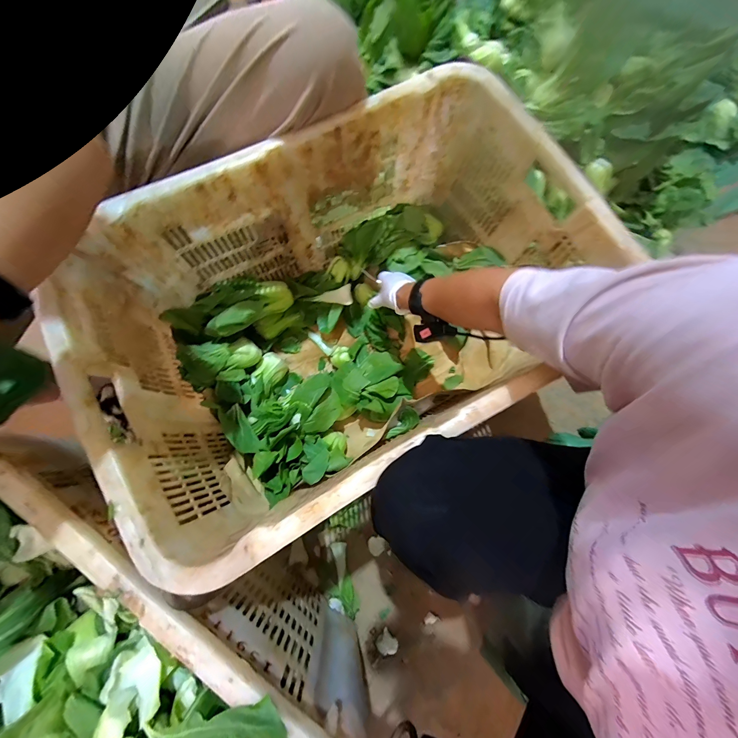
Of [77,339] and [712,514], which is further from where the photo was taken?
[77,339]

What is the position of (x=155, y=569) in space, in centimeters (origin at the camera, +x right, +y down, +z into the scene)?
(-20.5, 19.2, 30.2)

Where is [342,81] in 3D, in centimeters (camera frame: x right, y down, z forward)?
(-3.3, -36.0, 39.4)

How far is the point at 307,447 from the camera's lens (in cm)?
57.2

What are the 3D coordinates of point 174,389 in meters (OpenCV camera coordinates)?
(-0.322, 0.034, 0.522)

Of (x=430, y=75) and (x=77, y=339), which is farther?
(x=430, y=75)

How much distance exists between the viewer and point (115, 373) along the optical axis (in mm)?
403

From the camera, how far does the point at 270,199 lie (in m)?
0.483

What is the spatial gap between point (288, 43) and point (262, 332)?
45.5 cm

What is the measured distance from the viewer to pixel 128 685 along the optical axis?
30.4 centimetres

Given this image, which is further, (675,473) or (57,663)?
(57,663)

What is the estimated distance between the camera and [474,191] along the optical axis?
583 mm

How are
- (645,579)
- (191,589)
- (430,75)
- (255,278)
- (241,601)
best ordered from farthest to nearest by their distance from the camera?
(255,278)
(430,75)
(241,601)
(191,589)
(645,579)

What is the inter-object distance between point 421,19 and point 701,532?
32.61 inches

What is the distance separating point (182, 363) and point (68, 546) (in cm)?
32.3

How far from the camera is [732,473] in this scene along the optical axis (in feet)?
0.492

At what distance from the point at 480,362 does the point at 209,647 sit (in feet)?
2.004

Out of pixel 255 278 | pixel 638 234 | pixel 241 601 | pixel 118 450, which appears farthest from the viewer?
pixel 638 234

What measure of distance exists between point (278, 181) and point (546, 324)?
41.6cm

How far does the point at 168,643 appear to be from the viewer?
0.287 m

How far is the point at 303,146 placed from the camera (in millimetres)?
429

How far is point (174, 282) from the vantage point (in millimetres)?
518

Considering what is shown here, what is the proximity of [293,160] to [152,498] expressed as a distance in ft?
1.513
